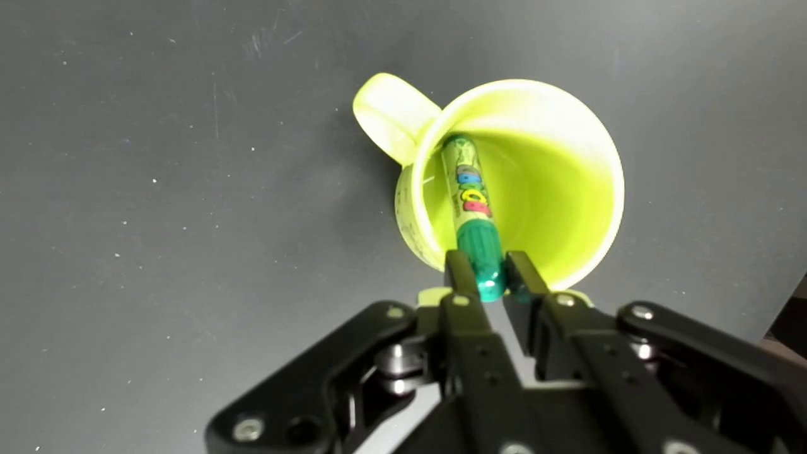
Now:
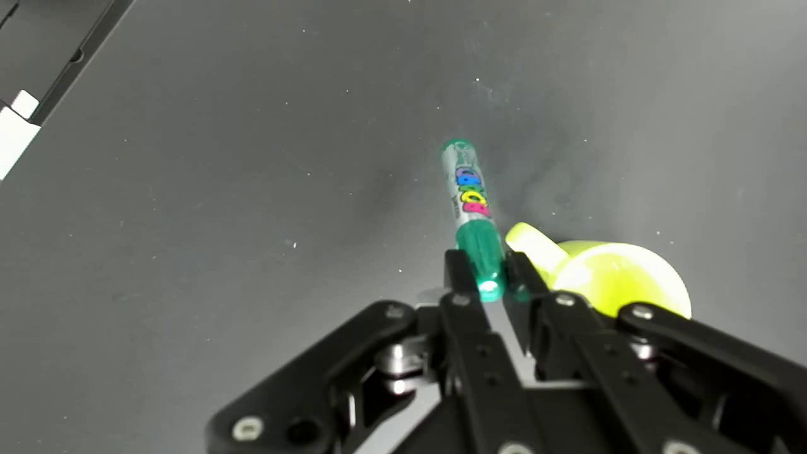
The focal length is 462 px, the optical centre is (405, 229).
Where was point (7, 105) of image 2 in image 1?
out of view
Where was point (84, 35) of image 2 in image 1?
out of view
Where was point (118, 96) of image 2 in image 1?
out of view
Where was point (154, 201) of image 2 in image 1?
out of view
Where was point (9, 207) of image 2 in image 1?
out of view
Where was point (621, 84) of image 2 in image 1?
out of view
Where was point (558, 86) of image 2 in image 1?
out of view
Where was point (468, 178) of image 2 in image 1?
moved
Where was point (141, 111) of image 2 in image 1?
out of view
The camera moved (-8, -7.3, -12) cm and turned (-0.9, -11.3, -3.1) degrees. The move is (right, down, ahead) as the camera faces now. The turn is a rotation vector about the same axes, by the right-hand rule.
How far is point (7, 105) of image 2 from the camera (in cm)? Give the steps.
Match in image 1: out of view, so can't triangulate
Depth by eye ≈ 56.7 cm
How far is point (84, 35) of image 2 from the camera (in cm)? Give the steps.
Match in image 1: out of view, so can't triangulate
Depth by eye ≈ 55.9 cm
